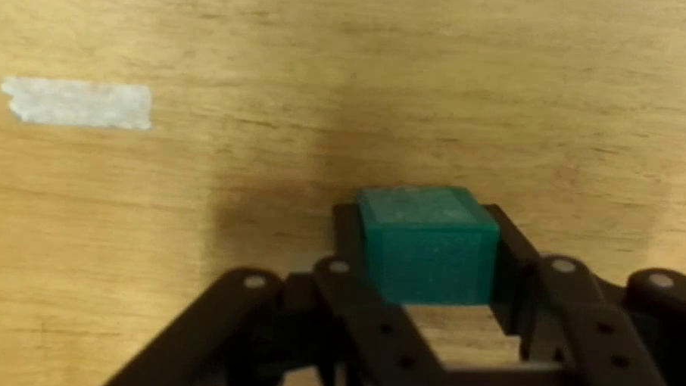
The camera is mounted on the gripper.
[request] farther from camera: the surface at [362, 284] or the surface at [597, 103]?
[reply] Looks like the surface at [597, 103].
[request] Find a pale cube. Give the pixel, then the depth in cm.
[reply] I can't answer that: there isn't a pale cube in the photo.
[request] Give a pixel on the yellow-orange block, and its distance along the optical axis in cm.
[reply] I'd need a view that shows the yellow-orange block, and this one doesn't.
